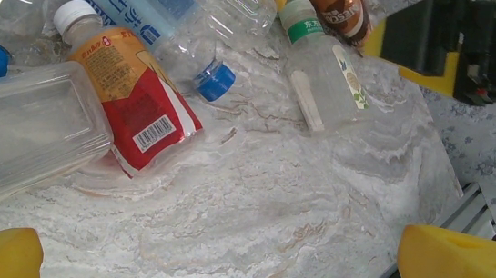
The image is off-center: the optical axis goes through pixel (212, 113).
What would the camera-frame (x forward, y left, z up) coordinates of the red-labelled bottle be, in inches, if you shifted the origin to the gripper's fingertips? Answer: (5.0, 2.0, 1.7)
